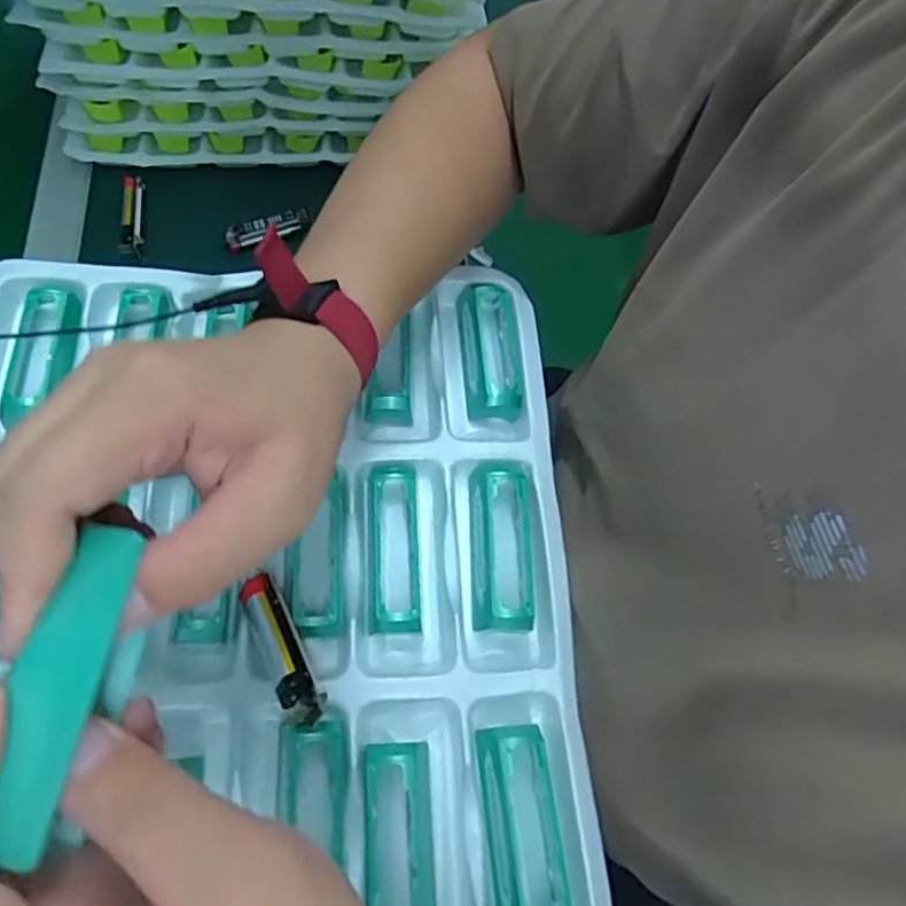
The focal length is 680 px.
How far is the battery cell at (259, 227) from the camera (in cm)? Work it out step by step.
Endpoints: (225, 243), (310, 217)
Physical span: about 6.9 cm
Span in the image = sqrt((310 - 225)^2 + (243 - 217)^2) = 89 px
Depth = focal length * physical span / span in the image = 680 * 6.9 / 89 = 52.7 cm
